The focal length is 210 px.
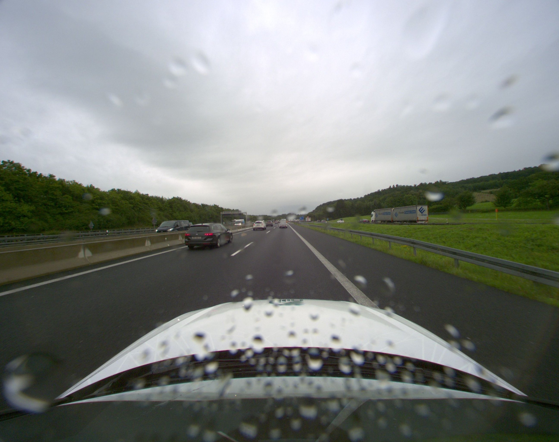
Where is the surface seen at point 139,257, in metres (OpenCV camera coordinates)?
(-6.53, 1.67, 9.49)

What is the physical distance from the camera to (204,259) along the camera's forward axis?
27.8ft

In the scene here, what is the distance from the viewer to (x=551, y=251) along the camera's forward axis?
7118 millimetres

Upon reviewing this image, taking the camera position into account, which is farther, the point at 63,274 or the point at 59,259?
the point at 59,259

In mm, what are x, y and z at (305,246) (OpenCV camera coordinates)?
(1339, 1562, 12560)

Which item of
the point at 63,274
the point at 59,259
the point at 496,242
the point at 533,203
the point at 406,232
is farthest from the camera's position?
the point at 533,203

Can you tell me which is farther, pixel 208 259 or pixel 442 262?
pixel 208 259

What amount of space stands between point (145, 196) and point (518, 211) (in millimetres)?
113610

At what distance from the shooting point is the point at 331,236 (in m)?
19.7

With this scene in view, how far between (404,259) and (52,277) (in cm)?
1138

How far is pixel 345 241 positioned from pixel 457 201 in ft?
234

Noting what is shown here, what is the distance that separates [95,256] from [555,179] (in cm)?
8239

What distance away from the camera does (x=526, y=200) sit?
53647mm

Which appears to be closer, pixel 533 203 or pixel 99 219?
pixel 99 219

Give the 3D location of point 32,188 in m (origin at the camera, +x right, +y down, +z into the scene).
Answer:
(-51.62, -6.42, 43.04)

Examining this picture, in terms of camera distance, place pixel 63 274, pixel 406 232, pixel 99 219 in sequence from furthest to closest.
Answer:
pixel 99 219
pixel 406 232
pixel 63 274

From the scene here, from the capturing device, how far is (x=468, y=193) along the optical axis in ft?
210

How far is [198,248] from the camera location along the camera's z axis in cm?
1059

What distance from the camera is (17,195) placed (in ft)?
119

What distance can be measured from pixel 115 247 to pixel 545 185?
8214cm

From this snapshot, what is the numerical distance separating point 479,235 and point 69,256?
57.0 feet

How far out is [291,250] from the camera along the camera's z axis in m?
10.7

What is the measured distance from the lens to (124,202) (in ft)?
204
